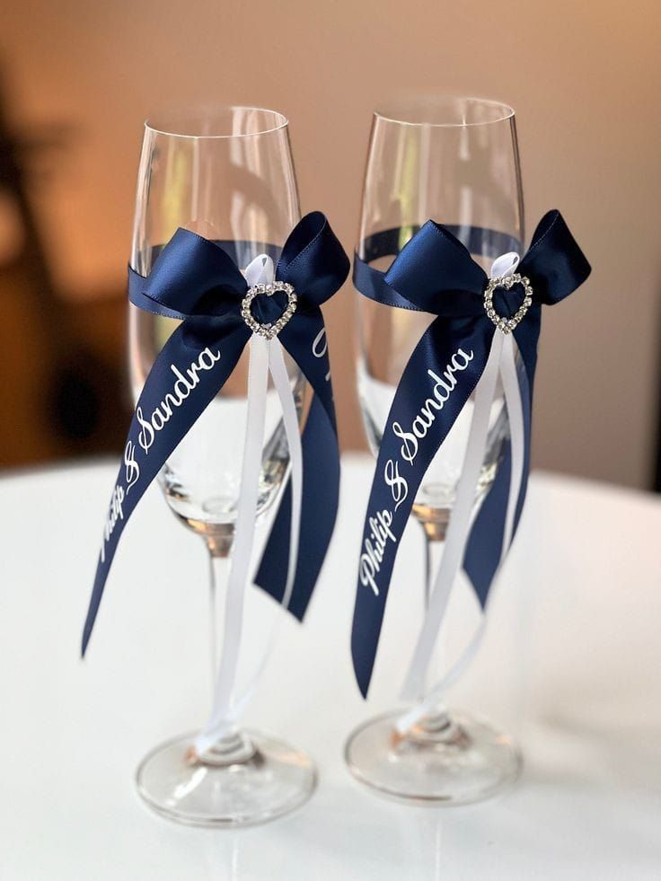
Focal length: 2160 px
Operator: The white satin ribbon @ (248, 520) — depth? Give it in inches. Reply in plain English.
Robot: The distance from the camera to the white satin ribbon @ (248, 520) is 26.4 inches.
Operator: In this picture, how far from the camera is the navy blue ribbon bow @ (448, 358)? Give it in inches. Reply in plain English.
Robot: The range from the camera to the navy blue ribbon bow @ (448, 358) is 26.0 inches.
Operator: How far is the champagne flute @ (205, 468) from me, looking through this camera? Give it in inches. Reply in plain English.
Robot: The z-distance from the camera to the champagne flute @ (205, 468) is 26.7 inches.
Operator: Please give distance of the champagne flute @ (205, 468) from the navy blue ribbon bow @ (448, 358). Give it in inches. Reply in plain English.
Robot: The estimated distance from the navy blue ribbon bow @ (448, 358) to the champagne flute @ (205, 468) is 3.3 inches.
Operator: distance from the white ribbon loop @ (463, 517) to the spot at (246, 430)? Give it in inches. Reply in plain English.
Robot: The segment joining the white ribbon loop @ (463, 517) and the spot at (246, 430) has a length of 3.0 inches.
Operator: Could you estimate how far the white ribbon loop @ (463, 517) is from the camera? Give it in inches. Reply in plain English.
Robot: The picture puts the white ribbon loop @ (463, 517) at a depth of 26.8 inches.
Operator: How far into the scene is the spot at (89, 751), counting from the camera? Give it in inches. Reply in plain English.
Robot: From the viewpoint of this photo, the spot at (89, 751) is 28.5 inches away.
